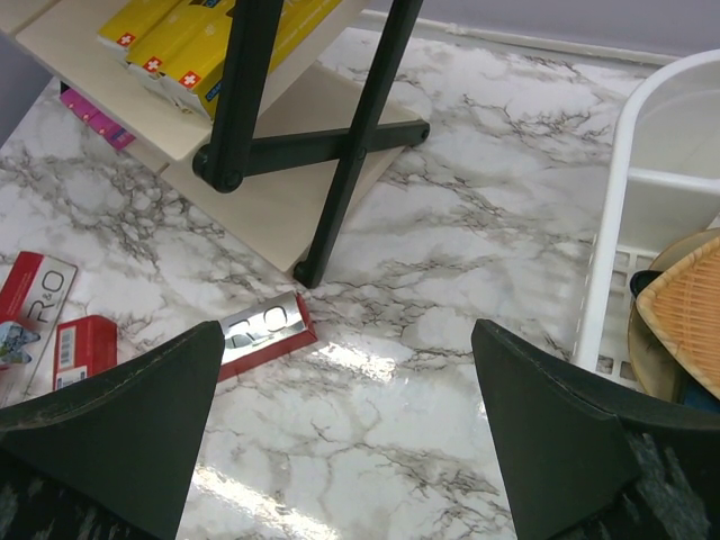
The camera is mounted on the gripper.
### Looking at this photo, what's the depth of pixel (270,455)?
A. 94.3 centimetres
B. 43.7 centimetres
B. 43.7 centimetres

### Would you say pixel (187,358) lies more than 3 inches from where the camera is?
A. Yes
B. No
A. Yes

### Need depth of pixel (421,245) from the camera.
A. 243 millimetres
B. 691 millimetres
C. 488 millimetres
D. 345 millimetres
C. 488 millimetres

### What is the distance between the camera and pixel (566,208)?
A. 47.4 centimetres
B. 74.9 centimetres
A. 47.4 centimetres

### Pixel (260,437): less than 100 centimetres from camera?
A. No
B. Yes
B. Yes

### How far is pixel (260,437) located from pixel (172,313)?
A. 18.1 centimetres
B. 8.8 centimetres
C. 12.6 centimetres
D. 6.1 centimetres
A. 18.1 centimetres

